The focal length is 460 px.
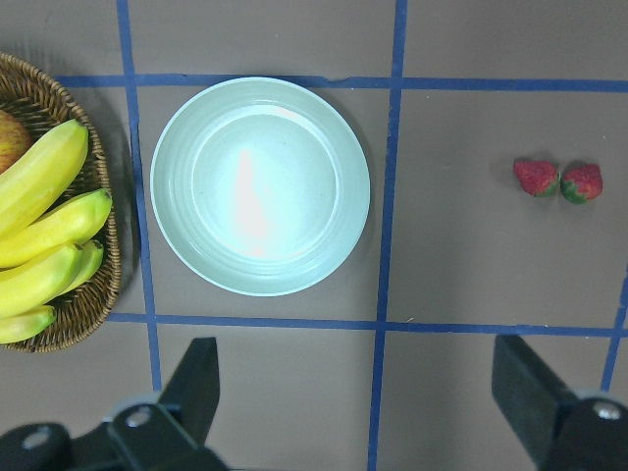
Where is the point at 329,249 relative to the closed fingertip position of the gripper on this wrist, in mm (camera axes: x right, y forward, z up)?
(-5, 272, 24)

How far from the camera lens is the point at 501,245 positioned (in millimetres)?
441

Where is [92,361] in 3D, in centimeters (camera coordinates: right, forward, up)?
(-24.7, 49.4, -13.8)

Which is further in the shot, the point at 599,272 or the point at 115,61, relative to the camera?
the point at 599,272

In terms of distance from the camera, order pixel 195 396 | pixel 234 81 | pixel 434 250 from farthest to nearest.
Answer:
pixel 434 250, pixel 234 81, pixel 195 396

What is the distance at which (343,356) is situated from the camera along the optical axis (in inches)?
18.92

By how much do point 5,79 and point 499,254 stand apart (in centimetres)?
47.6

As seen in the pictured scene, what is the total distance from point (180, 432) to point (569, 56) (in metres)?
0.43

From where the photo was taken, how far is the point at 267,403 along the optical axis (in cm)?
50.0

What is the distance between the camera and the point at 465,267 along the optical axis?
449 millimetres

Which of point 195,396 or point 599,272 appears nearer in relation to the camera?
point 195,396

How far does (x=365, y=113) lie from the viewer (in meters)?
0.41

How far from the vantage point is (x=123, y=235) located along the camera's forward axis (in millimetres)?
453

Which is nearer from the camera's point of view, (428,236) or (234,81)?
(234,81)

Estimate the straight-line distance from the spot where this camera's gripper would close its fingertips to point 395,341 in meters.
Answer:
0.33

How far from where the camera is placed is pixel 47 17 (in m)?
0.40

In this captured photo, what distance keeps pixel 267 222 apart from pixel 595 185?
0.960 feet

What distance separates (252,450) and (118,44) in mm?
440

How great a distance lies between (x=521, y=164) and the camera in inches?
16.13

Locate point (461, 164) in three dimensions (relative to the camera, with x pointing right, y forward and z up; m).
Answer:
(0.128, 0.422, 0.064)

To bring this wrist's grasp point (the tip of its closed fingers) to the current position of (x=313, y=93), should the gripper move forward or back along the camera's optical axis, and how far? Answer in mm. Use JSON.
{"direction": "forward", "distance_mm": 228}

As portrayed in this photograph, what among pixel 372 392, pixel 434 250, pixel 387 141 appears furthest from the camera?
pixel 372 392

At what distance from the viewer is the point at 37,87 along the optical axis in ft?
1.29

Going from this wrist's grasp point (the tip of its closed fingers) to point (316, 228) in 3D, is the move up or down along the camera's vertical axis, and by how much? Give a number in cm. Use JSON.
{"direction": "up", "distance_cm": 4.4}

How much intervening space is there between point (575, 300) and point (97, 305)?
46.8cm

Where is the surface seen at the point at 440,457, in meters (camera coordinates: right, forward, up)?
(0.132, 0.512, -0.250)

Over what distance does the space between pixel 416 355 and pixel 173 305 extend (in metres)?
0.26
